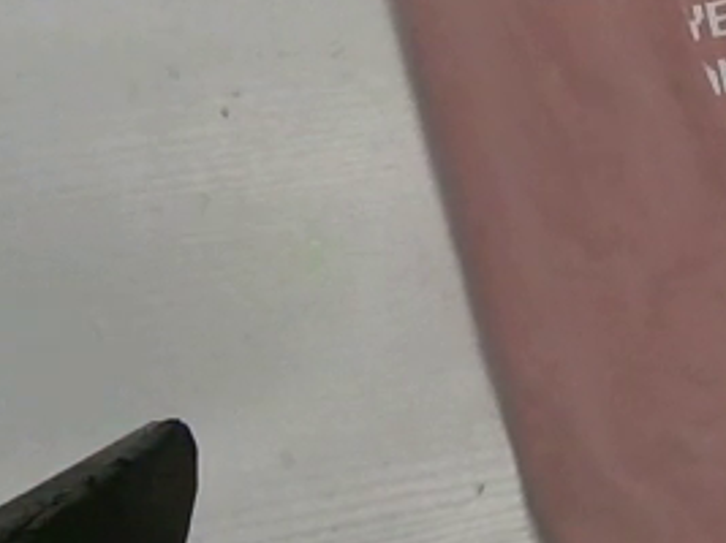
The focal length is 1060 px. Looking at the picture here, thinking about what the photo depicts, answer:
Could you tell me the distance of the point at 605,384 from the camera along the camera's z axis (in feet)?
1.133

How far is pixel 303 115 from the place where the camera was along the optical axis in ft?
1.079

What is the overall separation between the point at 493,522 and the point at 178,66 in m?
0.169

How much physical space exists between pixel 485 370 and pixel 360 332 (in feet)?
0.139

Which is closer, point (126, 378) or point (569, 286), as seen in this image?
point (126, 378)

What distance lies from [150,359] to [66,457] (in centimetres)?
3.4

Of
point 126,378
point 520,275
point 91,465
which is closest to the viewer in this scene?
point 91,465

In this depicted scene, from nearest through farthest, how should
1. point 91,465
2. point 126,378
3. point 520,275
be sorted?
point 91,465 → point 126,378 → point 520,275

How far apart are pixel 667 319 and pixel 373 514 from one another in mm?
118

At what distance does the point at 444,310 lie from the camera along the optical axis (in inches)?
13.22

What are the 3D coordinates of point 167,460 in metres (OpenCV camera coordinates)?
(-0.025, 0.024, 0.144)

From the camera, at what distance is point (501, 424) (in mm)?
338

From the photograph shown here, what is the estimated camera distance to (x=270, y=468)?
320mm

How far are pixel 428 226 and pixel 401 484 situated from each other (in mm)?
80

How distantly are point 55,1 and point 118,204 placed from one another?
0.195ft

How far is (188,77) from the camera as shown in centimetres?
32.1

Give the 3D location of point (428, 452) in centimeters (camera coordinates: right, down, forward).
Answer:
(2.1, 5.6, 33.2)

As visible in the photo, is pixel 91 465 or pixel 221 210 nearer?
pixel 91 465

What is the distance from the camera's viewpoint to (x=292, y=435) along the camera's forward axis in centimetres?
32.2

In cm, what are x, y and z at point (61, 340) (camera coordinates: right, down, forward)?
(-8.1, 1.9, 30.8)

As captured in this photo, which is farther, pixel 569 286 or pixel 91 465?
pixel 569 286

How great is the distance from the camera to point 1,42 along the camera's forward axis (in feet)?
1.016

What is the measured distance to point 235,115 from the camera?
32.4 cm
